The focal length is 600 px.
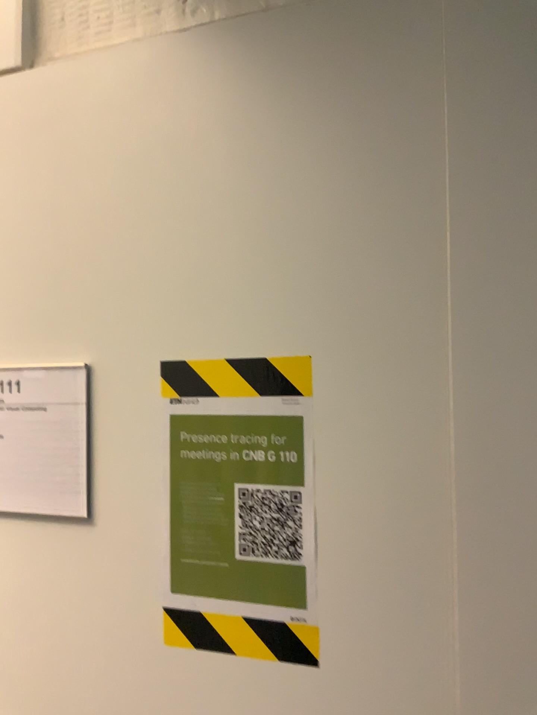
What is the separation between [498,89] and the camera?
0.66m

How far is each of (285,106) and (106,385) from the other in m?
0.44

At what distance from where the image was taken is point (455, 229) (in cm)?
67

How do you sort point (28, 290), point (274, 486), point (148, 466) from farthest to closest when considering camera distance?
point (28, 290) → point (148, 466) → point (274, 486)

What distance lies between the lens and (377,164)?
2.31 ft

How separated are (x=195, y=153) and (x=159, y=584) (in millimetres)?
570

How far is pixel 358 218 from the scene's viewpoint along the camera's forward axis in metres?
0.71

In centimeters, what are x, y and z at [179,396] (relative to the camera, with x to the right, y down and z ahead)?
(-12, 6, 78)

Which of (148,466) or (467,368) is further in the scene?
(148,466)

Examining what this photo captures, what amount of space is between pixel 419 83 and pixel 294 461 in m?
0.47

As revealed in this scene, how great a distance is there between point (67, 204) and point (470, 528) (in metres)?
0.68

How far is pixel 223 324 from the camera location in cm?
77

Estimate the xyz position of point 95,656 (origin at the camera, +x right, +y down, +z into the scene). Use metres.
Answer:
(-0.24, 0.42, 0.82)

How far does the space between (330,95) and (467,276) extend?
278 mm

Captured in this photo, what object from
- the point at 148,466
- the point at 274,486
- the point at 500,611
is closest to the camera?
the point at 500,611

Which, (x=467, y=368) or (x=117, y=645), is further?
(x=117, y=645)

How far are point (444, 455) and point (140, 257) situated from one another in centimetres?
47

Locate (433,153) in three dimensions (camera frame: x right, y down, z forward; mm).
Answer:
(189, -223, 681)

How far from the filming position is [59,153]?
866 millimetres

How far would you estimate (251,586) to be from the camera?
2.45 feet

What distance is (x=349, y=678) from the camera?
2.28ft

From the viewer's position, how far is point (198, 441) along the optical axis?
77cm

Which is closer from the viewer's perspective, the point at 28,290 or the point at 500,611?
the point at 500,611
